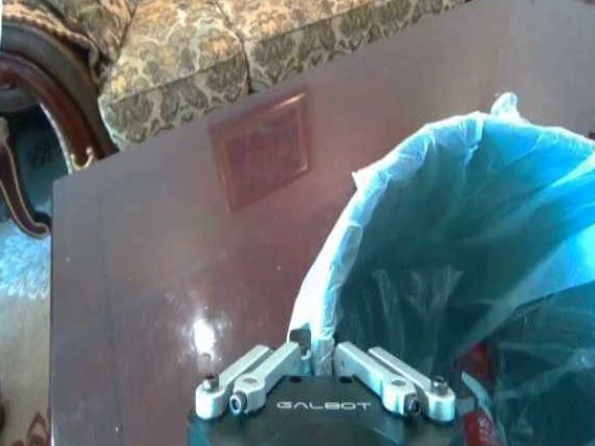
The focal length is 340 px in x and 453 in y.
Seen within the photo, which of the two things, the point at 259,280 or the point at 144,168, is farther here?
the point at 144,168

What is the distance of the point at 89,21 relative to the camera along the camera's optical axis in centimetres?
111.9

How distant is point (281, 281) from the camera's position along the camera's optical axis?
59.2cm

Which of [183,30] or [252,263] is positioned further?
[183,30]

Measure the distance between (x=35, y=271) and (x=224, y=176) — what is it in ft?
3.39

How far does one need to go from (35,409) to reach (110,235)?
687mm

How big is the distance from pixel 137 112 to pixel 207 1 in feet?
1.67

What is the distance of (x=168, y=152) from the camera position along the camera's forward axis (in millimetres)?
834

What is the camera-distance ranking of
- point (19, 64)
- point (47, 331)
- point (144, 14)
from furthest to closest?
point (144, 14)
point (47, 331)
point (19, 64)

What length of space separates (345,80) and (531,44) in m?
0.54

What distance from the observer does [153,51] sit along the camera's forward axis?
1.18m

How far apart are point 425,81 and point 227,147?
53.6 cm

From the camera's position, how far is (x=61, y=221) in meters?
0.73

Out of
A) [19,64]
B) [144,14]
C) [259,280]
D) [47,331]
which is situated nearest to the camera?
[259,280]

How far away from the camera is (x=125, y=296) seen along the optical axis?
0.60 m

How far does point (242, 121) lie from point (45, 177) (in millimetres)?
1268

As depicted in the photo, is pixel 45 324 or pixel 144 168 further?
pixel 45 324

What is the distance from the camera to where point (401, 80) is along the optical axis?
3.021 ft

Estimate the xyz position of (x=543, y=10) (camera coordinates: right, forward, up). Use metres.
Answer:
(0.771, 1.067, 0.500)

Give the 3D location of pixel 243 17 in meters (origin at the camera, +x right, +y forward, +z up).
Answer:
(-0.207, 1.299, 0.591)

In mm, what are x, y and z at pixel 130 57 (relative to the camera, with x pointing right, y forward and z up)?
(-579, 1170, 432)

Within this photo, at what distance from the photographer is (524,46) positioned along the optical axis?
95.9 cm

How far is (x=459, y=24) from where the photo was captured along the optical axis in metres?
1.07
